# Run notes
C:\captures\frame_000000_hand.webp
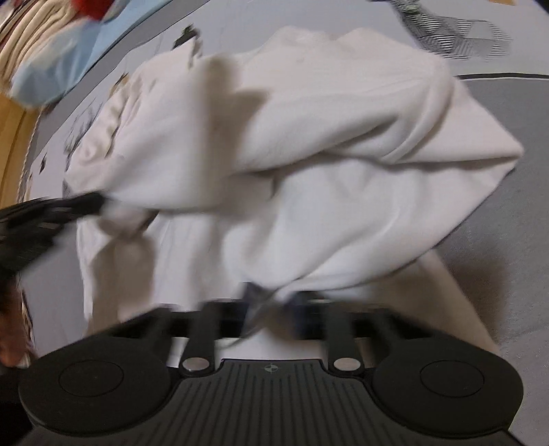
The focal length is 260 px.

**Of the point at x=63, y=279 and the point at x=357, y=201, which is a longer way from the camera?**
point at x=63, y=279

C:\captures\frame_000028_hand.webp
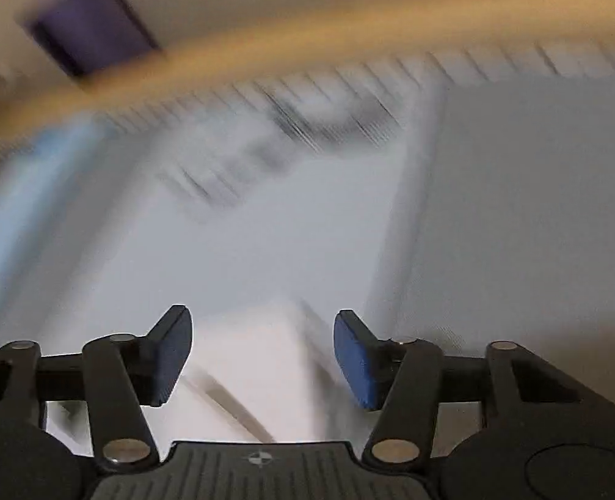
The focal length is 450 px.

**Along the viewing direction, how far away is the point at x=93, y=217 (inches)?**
19.9

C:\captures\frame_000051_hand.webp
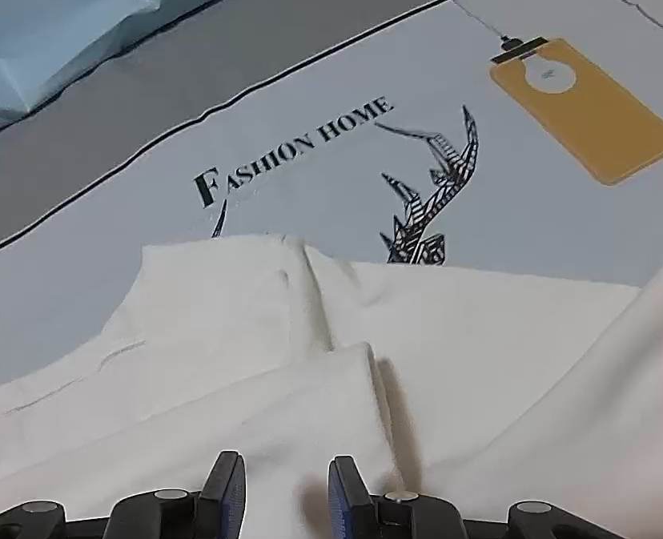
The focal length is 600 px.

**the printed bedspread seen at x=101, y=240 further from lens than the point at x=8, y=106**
No

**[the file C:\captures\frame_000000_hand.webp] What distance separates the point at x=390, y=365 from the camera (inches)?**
2.1

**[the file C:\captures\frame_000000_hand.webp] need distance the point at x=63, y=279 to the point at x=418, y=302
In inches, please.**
21.1

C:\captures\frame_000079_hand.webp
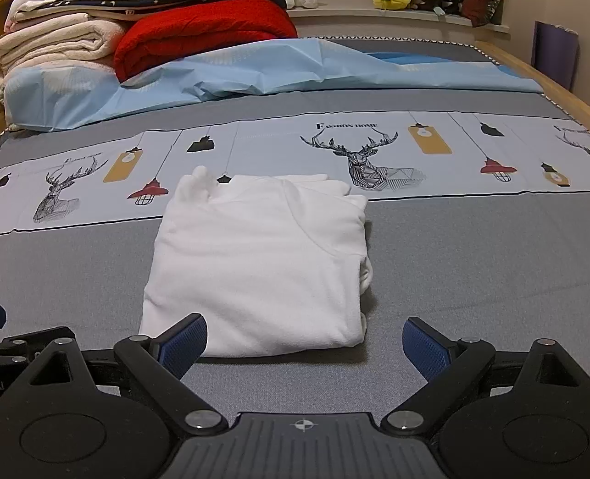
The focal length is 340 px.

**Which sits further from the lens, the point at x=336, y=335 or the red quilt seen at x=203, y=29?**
red quilt seen at x=203, y=29

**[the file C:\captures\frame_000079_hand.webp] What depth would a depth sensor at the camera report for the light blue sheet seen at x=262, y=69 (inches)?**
33.6

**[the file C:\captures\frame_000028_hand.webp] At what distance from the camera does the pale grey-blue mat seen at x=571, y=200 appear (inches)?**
9.8

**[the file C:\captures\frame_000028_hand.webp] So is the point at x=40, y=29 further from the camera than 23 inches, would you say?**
Yes

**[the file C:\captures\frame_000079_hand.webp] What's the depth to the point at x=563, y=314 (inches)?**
12.4

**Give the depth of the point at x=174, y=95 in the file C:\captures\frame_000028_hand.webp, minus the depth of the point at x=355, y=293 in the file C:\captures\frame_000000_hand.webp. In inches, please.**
18.1

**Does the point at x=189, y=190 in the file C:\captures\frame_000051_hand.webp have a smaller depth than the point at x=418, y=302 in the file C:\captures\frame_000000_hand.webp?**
No

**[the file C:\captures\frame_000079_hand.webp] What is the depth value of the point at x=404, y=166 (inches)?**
22.0

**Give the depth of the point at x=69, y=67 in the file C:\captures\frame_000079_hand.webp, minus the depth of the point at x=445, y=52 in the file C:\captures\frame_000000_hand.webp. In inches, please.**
25.9

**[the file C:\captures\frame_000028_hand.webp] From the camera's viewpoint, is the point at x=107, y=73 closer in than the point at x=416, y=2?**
No

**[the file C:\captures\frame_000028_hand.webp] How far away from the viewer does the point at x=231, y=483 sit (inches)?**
2.1

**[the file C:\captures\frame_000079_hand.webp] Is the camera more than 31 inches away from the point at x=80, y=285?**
No

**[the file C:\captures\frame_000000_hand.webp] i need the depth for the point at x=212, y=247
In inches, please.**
6.3

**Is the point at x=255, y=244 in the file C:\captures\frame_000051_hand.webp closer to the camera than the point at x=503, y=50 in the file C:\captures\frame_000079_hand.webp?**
Yes

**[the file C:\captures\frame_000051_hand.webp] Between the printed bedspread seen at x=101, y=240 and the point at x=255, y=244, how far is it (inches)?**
4.7

